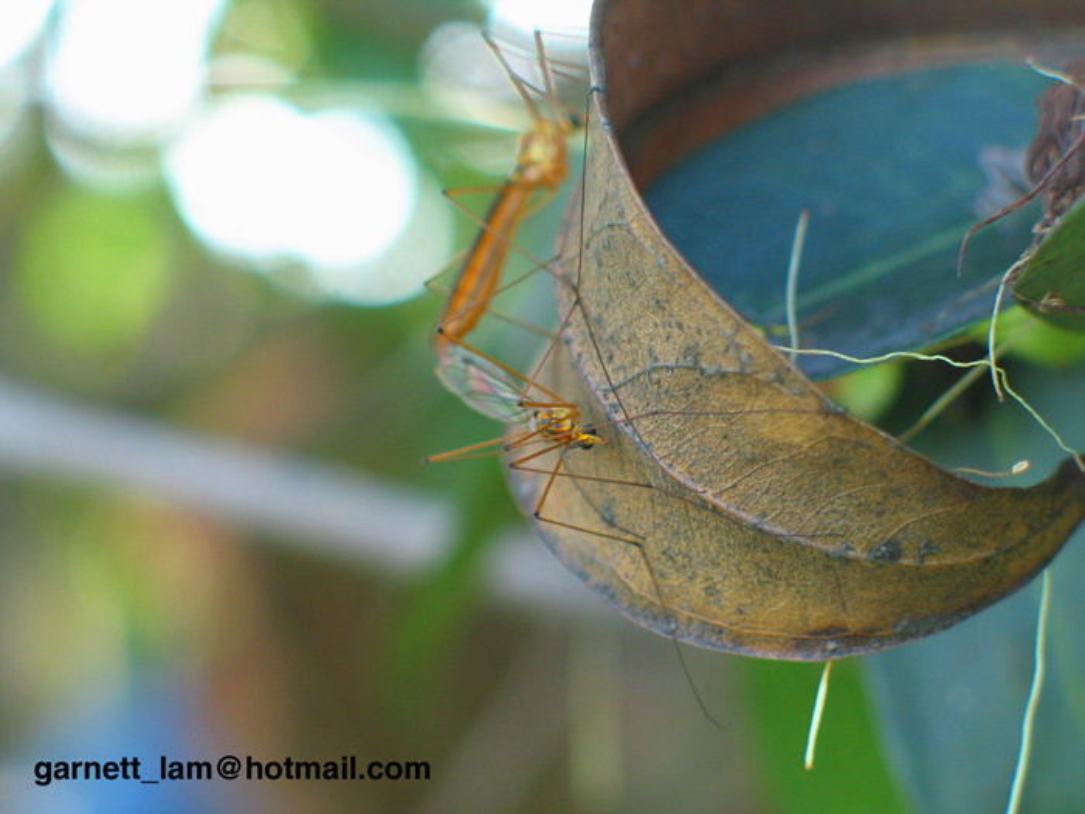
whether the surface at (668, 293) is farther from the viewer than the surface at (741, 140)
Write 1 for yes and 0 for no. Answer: 0
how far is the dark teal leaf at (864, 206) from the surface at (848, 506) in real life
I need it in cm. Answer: 2.7
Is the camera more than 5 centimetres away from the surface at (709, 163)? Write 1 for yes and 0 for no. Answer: 1
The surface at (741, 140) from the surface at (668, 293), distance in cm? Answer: 2.7
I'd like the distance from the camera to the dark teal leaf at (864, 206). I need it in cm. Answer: 7.1
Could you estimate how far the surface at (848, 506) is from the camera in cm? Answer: 5.2
